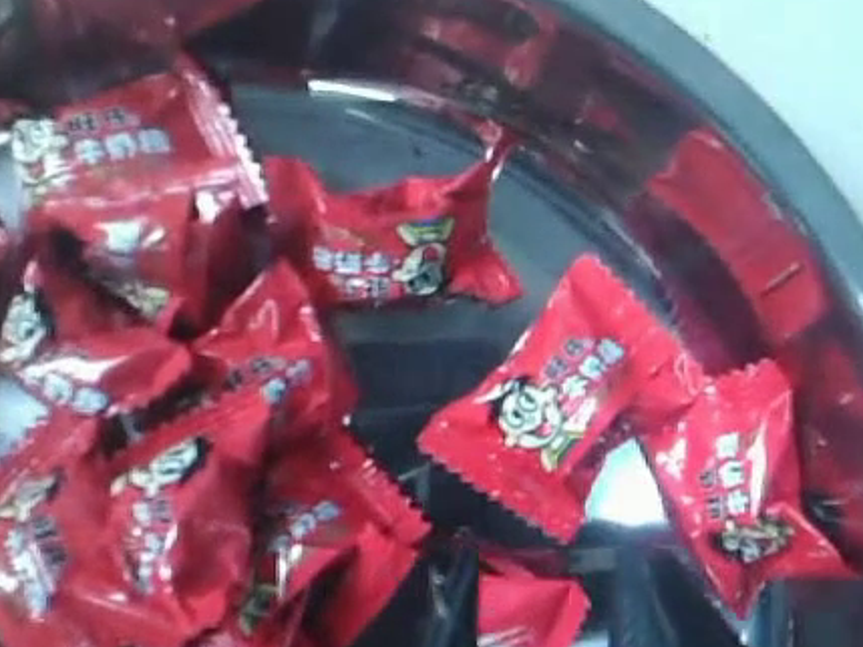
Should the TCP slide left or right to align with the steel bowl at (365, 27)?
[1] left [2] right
1

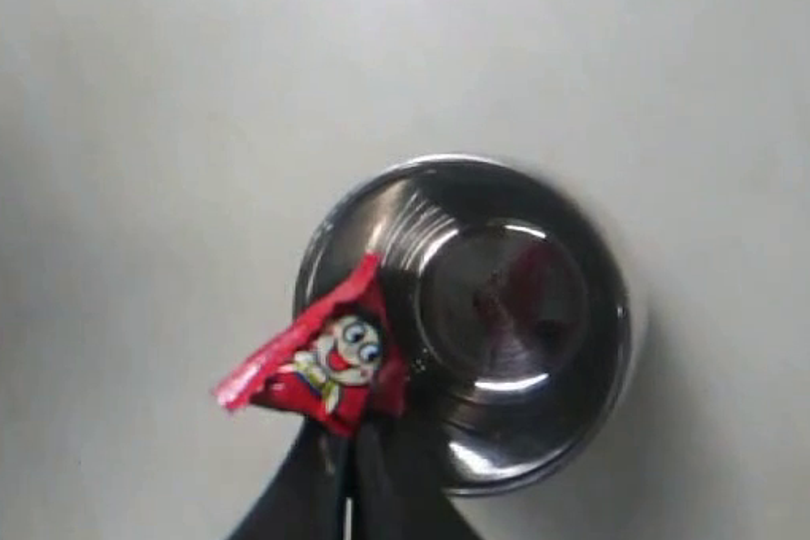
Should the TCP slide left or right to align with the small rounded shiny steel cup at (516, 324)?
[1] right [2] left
1

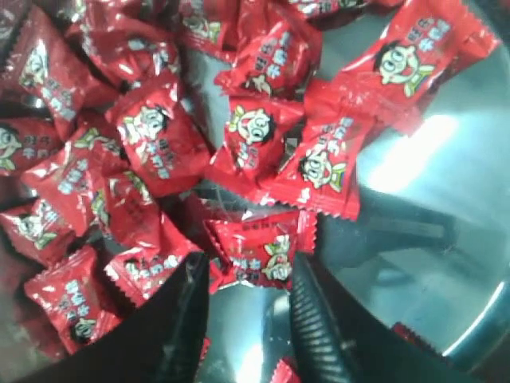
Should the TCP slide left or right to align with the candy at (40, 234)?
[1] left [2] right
1

